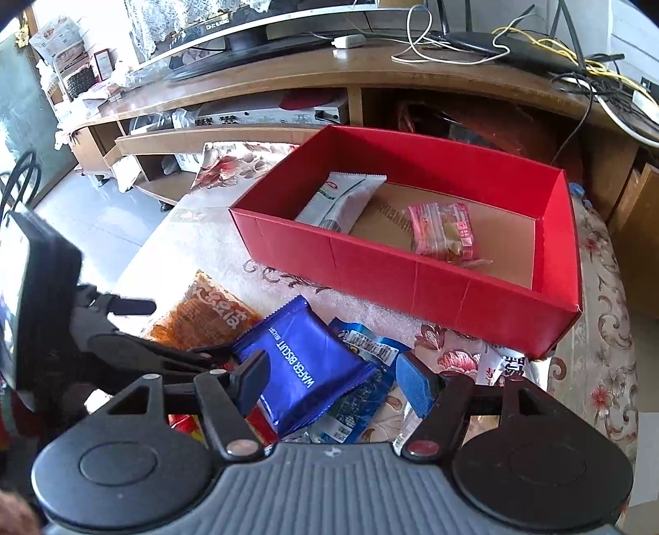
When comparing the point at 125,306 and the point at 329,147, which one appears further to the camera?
the point at 329,147

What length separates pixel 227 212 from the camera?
0.366 metres

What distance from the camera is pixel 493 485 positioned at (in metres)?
0.041

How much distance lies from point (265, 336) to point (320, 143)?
23.4 cm

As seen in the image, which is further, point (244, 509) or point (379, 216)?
point (379, 216)

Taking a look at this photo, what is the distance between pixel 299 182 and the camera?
32.5cm

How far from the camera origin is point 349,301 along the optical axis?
264 mm

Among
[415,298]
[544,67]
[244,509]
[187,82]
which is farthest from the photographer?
[187,82]

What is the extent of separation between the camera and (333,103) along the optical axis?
1.304ft

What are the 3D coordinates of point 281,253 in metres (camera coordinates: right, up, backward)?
(-0.044, 0.029, -0.266)

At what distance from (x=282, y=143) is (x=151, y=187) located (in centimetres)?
58.7

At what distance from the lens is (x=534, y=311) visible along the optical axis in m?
0.164

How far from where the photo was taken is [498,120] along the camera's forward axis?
357mm

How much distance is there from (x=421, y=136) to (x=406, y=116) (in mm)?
122

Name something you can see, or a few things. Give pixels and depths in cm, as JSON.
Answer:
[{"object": "blue wafer biscuit packet", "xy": [305, 371], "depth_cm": 20.6}, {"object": "orange snack packet", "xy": [214, 315], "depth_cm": 24.9}, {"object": "tablecloth", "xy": [198, 231], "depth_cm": 35.2}, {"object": "white packet", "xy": [342, 200], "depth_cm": 30.0}, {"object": "white wrapper", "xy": [507, 362], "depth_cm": 19.3}, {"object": "red box", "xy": [412, 268], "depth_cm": 19.6}]

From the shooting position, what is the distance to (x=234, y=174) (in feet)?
1.401

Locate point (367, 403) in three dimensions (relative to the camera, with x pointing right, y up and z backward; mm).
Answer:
(24, -80, -199)

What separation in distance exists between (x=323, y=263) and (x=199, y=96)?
0.377 m
